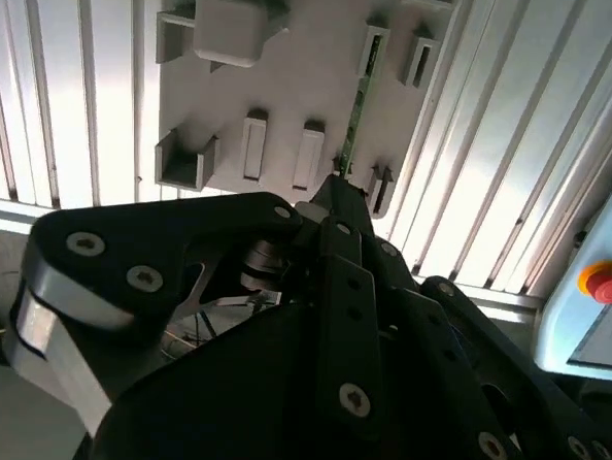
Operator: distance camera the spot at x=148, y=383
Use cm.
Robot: 6.1
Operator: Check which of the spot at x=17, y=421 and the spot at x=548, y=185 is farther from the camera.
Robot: spot at x=17, y=421
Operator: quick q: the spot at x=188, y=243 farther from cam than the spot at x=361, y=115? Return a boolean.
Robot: False
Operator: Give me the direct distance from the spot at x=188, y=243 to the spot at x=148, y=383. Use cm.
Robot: 3.3
